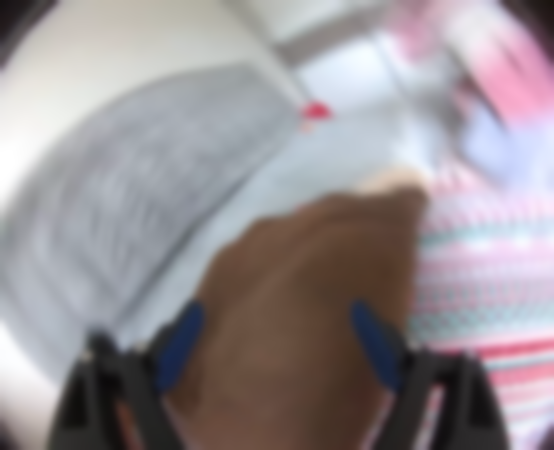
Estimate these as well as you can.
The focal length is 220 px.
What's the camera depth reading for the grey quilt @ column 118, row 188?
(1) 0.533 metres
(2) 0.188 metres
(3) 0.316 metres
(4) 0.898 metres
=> 1
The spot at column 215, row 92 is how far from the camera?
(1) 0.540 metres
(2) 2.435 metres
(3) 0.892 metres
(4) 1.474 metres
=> 3
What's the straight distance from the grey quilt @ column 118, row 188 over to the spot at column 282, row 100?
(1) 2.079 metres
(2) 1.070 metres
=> 2
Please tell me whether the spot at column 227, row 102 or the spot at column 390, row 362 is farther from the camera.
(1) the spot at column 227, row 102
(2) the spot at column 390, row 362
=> 1
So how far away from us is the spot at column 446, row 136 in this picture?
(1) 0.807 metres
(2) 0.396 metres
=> 2
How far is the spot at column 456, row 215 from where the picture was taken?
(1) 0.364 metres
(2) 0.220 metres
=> 2
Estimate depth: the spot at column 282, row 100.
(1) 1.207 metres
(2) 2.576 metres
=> 1
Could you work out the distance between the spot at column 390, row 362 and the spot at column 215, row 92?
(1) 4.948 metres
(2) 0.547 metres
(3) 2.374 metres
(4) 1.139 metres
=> 4
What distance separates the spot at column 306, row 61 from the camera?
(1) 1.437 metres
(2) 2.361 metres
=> 1
